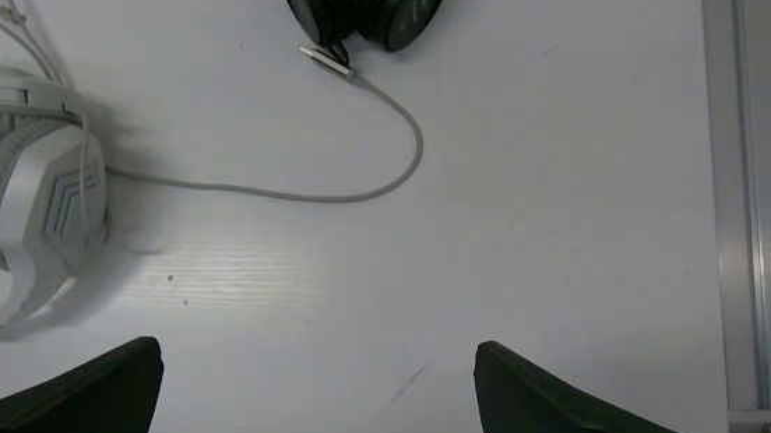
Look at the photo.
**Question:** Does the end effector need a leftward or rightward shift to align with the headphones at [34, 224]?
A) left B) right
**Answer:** A) left

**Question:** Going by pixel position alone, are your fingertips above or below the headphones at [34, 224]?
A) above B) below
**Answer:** B) below

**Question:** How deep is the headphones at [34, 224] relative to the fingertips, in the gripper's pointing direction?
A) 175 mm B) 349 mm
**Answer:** A) 175 mm

